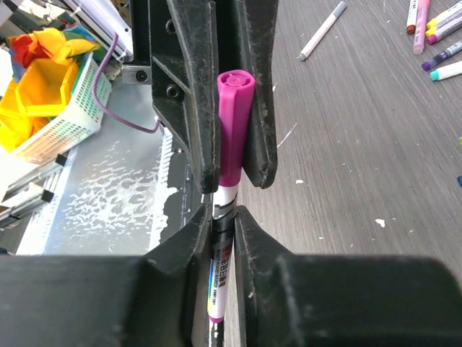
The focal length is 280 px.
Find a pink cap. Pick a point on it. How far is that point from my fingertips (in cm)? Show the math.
Where the fingertips would meet: at (222, 210), depth ≈ 14.9 cm
Pink cap: at (236, 83), depth ≈ 9.1 cm
Forward = object depth - fingertip depth = 9.1 - 14.9 = -5.8 cm
Right of the fingertips ≈ 0.5 cm
Down from the fingertips ≈ -4.8 cm
Distance = √(forward² + right² + down²) = √((-5.8)² + 0.5² + (-4.8)²) = 7.5 cm
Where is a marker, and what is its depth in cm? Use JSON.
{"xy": [308, 48], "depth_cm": 46.0}
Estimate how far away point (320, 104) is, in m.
0.403
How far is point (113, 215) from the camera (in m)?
0.541
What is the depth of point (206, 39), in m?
0.097
